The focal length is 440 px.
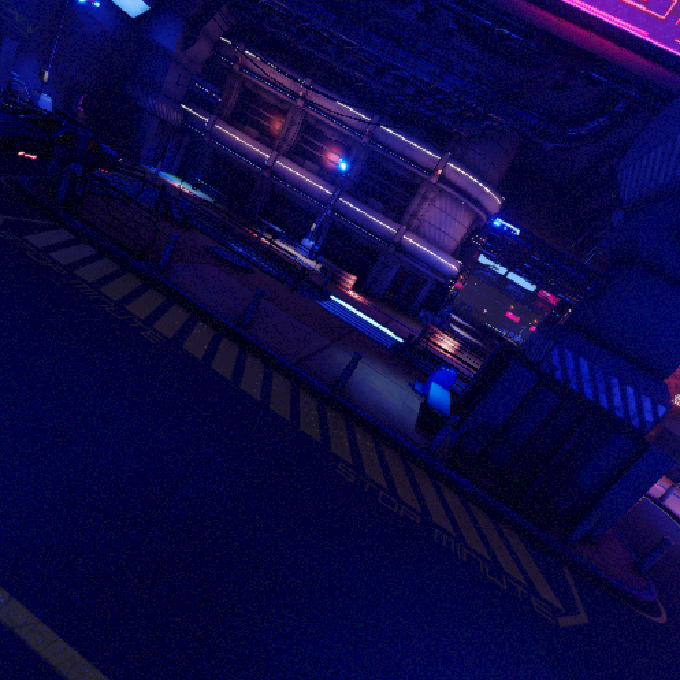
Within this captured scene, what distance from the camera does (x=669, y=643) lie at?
864 centimetres

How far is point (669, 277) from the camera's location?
10.4 meters

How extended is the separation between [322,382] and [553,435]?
5652mm

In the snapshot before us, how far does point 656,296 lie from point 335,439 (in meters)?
8.04

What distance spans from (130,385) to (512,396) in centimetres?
844

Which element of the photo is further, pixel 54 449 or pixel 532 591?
pixel 532 591

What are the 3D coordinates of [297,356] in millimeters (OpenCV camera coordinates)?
(-1135, 454, 11308)

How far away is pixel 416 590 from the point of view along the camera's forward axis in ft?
19.5

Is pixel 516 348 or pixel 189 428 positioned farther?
pixel 516 348

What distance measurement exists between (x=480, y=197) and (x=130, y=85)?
22.5 meters

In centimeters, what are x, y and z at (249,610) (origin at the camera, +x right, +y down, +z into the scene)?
(-93, 279, 425)

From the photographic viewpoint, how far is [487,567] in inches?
296

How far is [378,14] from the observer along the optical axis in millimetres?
19765

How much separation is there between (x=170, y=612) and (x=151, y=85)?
31.5m

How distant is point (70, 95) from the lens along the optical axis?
25.5m

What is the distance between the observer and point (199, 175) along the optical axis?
31.5 m

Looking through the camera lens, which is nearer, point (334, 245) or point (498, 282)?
point (334, 245)

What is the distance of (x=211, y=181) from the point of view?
31950mm

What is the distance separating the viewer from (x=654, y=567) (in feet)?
40.1

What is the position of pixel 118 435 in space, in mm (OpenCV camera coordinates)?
(-2909, 1258, 5472)

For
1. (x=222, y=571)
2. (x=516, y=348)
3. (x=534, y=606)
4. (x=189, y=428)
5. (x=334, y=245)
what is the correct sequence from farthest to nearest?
(x=516, y=348) > (x=334, y=245) > (x=534, y=606) > (x=189, y=428) > (x=222, y=571)

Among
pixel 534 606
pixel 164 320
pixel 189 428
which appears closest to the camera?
pixel 189 428

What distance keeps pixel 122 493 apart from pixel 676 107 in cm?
1321
